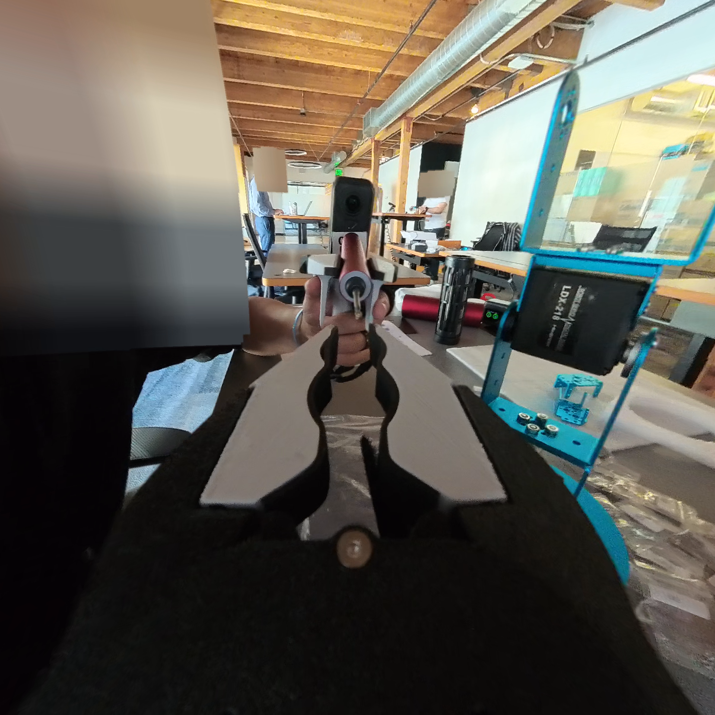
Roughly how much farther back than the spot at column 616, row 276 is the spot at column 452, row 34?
3.42 m behind.
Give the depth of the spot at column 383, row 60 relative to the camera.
About 4.68 m.
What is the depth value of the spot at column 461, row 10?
Roughly 3.79 m.
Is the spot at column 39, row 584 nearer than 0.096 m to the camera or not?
nope
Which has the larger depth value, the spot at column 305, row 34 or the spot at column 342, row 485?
The spot at column 305, row 34, I'd say.
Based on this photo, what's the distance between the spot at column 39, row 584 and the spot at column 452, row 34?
Around 5.37 m, point to point.
